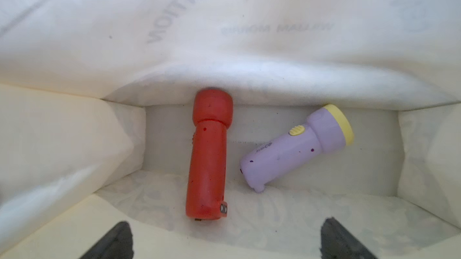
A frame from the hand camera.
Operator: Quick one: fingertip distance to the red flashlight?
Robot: 4.7 in
